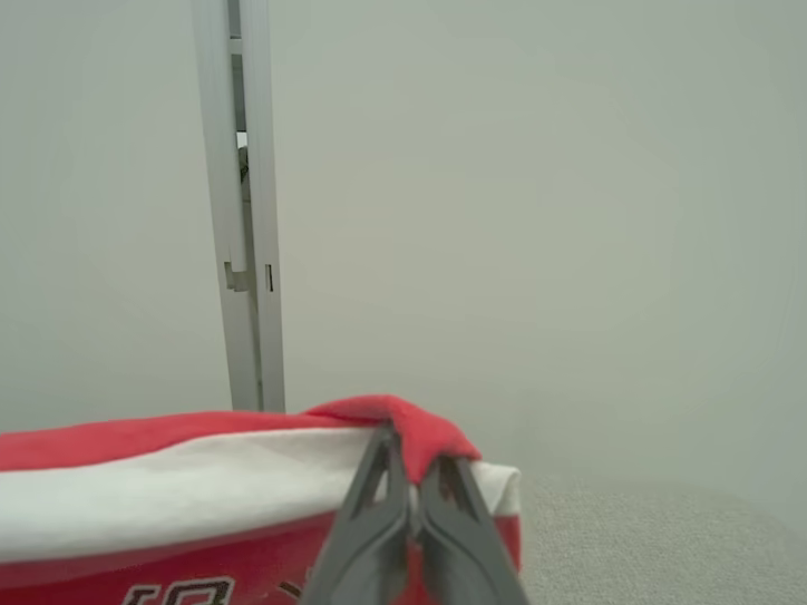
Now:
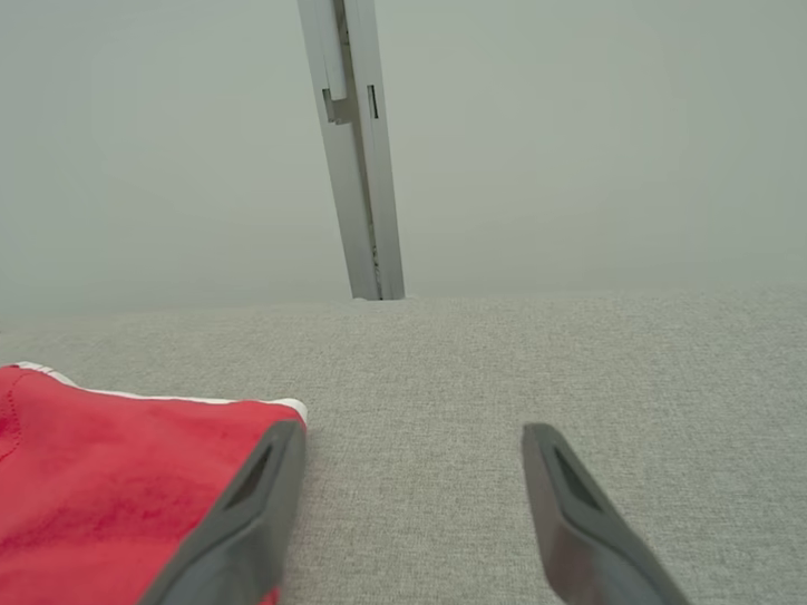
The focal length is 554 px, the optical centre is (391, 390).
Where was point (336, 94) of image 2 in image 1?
[236, 266]
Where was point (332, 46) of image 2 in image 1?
[236, 228]
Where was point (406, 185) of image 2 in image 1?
[294, 348]
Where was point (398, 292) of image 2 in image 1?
hidden
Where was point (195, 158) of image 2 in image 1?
[95, 304]
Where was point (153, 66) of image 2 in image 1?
[66, 221]
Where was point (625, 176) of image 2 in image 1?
[483, 361]
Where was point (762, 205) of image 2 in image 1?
[594, 394]
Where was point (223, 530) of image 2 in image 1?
on the gripper
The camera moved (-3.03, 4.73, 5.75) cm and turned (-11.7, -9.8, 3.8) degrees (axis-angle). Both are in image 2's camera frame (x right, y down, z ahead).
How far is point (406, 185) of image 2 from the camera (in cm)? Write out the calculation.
Match in image 1: (294, 348)
Lens distortion: small
Corrected for the turn = (294, 348) rotated by (11.7, 9.8, -3.8) degrees = (382, 236)
Shift in y = 236 − 185 = 51 px
Pixels from centre = 236 − 390 = -154 px
Depth = (focal length × move down − pixels from centre × move ahead) / shift = (554 × 4.73 − (-154) × 5.75) / 51 = (2620.42 − (-885.5)) / 51 = 3505.92 / 51 = 68.7 cm
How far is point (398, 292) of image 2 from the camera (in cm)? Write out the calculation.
Match in image 1: hidden, so can't triangulate
Estimated depth ≈ 76.4 cm
